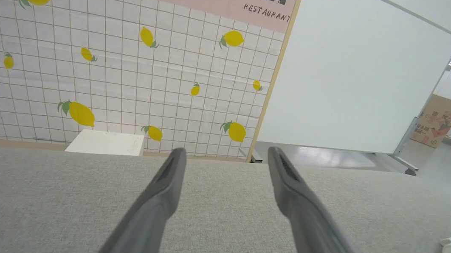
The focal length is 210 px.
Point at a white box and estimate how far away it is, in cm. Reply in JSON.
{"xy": [106, 142], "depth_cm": 71.8}
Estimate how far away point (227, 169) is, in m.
0.341
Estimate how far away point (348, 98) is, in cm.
112.3
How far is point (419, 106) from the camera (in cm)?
125.0
